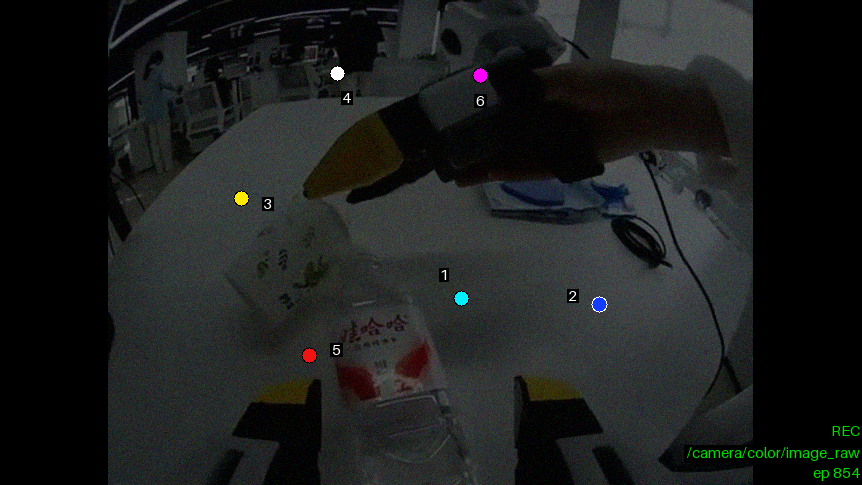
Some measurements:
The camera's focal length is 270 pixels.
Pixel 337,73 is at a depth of 87 inches.
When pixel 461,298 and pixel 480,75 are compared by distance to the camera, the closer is pixel 480,75.
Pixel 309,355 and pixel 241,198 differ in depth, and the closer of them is pixel 309,355.
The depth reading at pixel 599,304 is 9 inches.
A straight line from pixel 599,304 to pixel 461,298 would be 6 inches long.
